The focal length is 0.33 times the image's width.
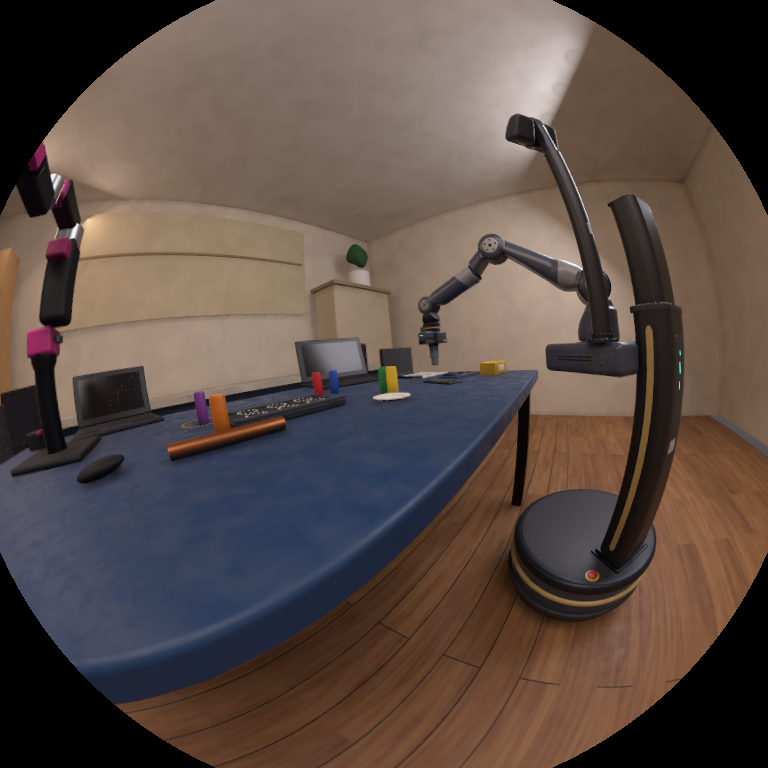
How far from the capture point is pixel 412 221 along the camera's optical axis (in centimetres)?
339.6

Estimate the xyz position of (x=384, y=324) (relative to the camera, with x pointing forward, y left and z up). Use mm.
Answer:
(3715, -7, 891)

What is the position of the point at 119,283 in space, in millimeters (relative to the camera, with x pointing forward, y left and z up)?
(1333, 2574, 978)

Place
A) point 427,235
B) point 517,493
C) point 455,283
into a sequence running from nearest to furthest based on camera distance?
1. point 455,283
2. point 517,493
3. point 427,235

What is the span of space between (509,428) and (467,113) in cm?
318.1

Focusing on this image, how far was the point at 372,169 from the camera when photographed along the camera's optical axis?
2071 mm

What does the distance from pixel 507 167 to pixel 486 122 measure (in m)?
0.810

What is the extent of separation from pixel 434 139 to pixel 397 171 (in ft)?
2.104

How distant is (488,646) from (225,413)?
98.7cm

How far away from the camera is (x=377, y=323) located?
11.784ft

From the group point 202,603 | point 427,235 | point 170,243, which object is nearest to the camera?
point 202,603

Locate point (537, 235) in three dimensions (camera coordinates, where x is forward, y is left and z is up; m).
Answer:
(2.397, -1.943, 1.880)

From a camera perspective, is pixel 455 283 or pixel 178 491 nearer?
pixel 178 491

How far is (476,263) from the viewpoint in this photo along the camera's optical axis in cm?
75.6

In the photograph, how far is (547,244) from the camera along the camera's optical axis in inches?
92.44

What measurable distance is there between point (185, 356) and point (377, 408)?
2.482 meters

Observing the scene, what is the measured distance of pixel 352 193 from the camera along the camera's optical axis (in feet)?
8.254

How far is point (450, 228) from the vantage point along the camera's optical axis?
3.125 m

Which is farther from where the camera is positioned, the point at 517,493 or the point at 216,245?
the point at 216,245

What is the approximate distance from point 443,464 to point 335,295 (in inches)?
119.29

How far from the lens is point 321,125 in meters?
1.308

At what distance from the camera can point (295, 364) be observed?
10.206ft
